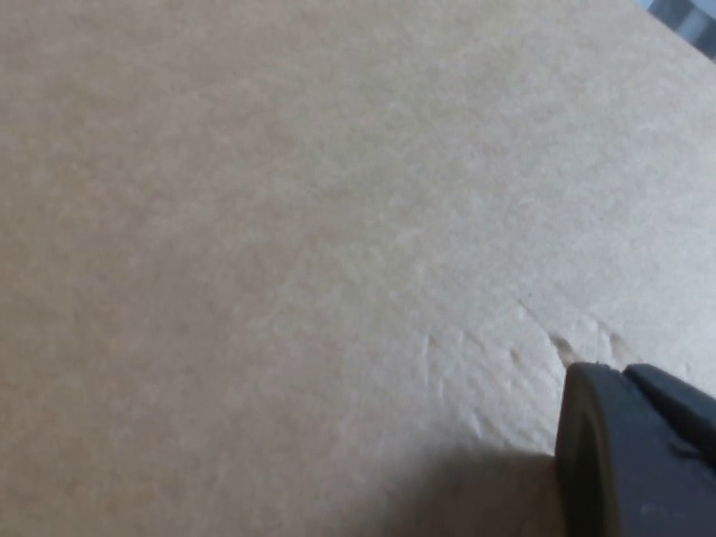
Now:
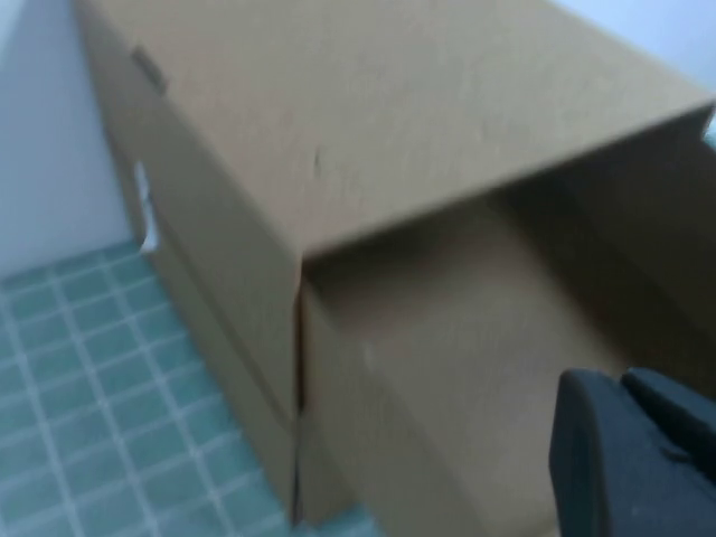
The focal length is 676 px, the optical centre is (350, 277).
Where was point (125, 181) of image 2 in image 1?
out of view
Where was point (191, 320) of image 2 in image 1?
out of view
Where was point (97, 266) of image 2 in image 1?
out of view
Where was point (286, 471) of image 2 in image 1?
out of view
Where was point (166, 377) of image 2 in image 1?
out of view
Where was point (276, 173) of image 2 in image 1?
out of view
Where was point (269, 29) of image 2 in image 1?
out of view
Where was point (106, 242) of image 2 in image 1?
out of view
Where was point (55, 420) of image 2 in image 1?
out of view
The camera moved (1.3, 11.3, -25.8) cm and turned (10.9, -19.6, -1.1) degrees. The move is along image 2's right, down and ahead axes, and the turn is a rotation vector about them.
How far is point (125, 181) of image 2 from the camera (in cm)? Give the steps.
Match in image 1: out of view, so can't triangulate
Estimated depth ≈ 60.4 cm
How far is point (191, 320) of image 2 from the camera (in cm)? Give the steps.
Match in image 1: out of view, so can't triangulate
Estimated depth ≈ 57.7 cm
